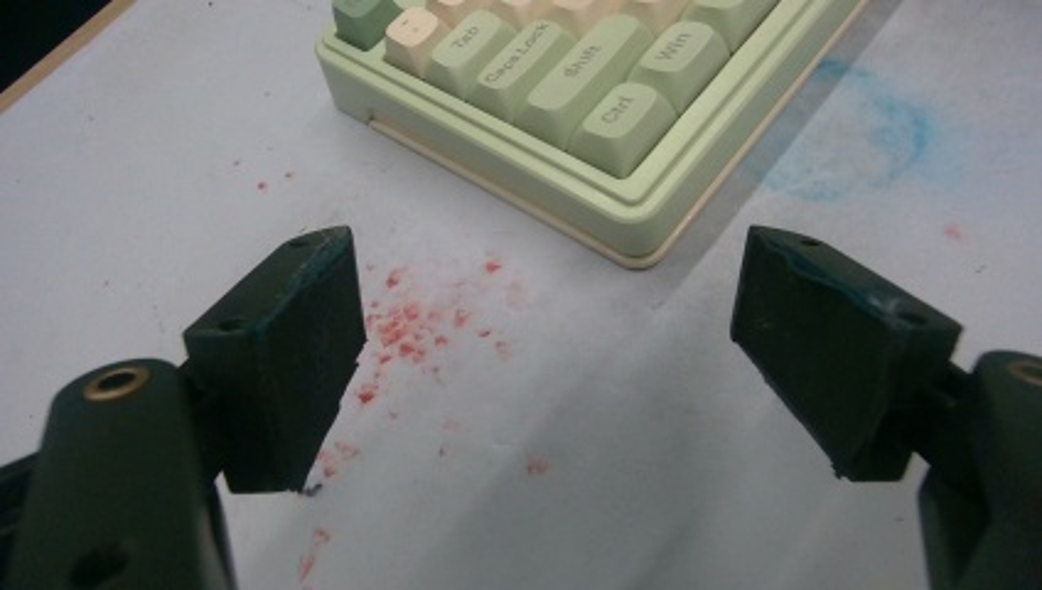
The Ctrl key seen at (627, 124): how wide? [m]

0.022m.

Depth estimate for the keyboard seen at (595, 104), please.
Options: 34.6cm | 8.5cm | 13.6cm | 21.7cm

13.6cm

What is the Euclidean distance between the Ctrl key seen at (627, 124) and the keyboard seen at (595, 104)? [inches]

0.6in.

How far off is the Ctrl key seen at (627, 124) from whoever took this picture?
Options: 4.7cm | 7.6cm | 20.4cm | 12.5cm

12.5cm

